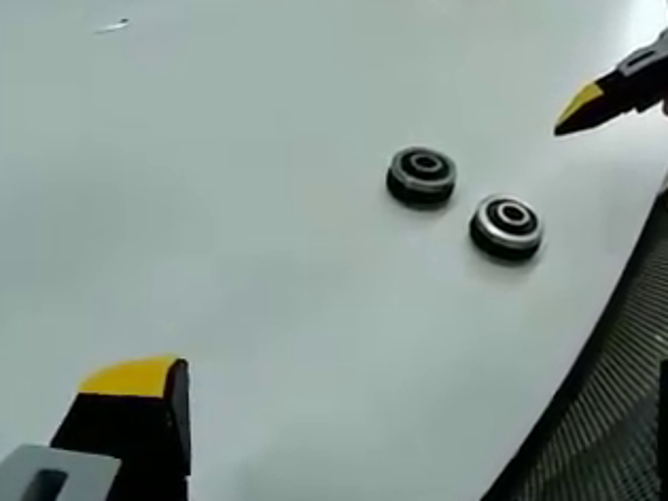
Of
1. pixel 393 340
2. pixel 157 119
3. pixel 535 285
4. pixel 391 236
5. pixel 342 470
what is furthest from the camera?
pixel 157 119

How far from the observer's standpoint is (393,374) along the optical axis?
0.647 ft

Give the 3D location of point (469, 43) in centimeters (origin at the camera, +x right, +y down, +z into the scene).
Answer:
(16.1, -25.3, 49.1)

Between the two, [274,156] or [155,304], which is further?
[274,156]

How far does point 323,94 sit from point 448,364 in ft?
0.861

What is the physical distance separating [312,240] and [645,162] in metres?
0.301

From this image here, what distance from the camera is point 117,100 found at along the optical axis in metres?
0.357

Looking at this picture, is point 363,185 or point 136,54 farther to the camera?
point 136,54

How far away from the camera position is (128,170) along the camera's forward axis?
0.291 metres

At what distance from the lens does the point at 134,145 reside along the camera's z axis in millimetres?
312

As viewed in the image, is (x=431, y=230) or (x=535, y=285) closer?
(x=535, y=285)

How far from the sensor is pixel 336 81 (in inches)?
15.47

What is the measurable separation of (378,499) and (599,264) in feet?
0.626

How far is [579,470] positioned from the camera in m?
0.157

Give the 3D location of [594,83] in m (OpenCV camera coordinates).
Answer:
(0.190, -0.119, 0.273)

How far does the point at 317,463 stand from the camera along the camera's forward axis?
169 millimetres

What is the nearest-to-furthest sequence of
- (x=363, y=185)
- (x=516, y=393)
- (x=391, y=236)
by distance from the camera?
(x=516, y=393) < (x=391, y=236) < (x=363, y=185)

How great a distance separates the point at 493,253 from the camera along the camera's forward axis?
244 mm

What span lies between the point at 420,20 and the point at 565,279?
451 millimetres

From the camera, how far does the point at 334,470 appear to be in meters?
0.167

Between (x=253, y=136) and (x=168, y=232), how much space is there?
0.350 ft

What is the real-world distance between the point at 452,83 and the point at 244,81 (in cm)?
20.1

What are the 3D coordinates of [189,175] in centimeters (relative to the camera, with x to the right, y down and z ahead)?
(-9.8, -4.6, 29.1)
